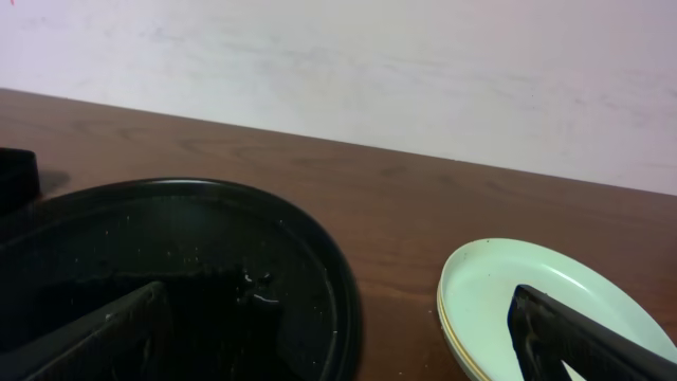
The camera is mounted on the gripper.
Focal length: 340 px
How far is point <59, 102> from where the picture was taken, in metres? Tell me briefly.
Along the camera's viewing axis, point <59, 102> is 0.619 m out.
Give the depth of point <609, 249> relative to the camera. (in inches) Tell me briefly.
Point <609, 249> is at a depth of 15.5 in.
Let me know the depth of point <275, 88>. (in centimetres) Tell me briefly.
The z-distance from the camera to point <275, 88> is 57.7 cm.
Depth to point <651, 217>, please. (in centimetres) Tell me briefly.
Point <651, 217> has a depth from the camera of 46.0 cm.
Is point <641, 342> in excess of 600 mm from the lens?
Nope.
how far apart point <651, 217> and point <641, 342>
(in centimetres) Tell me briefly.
The 3D distance between point <651, 217> and point <641, 342> comes to 26.9 cm.
